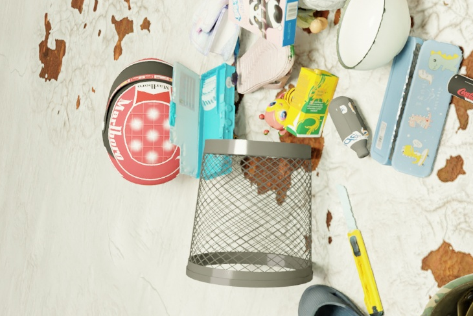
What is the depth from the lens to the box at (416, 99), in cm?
91.2
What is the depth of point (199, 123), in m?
1.123
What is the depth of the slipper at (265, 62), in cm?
113.5
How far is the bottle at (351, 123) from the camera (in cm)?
99.4
